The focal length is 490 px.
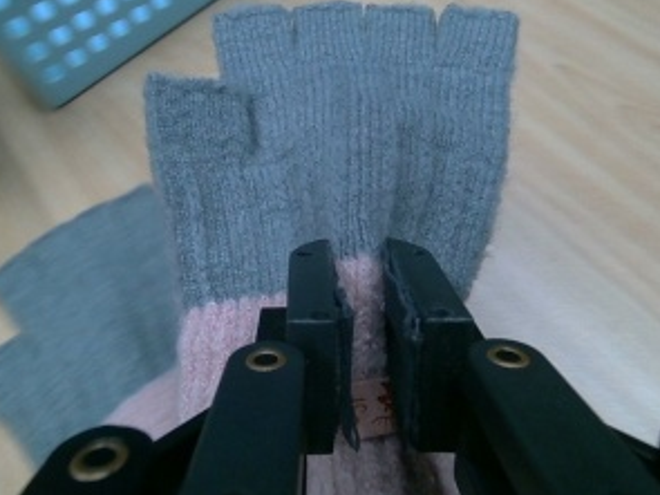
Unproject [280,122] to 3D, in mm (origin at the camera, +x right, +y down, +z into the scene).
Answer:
(-15, -37, 145)

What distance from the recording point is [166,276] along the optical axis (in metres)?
0.222

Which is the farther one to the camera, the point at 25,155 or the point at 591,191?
the point at 25,155

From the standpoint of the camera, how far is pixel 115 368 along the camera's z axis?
206mm

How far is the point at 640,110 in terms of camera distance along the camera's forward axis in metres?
0.247

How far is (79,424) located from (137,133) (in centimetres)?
15.6

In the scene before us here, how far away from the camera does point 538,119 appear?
251 mm

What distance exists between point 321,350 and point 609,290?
0.180m

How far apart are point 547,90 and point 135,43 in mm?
239

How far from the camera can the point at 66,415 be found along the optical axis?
0.655 feet

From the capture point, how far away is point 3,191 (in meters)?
0.260

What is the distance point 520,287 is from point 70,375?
0.199 metres

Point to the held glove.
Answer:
[345, 146]

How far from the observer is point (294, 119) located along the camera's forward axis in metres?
0.144

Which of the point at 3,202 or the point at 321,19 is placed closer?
the point at 321,19

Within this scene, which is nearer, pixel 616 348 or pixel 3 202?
pixel 616 348

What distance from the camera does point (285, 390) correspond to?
61 millimetres

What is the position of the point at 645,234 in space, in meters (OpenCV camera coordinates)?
(0.140, -0.006, 0.219)
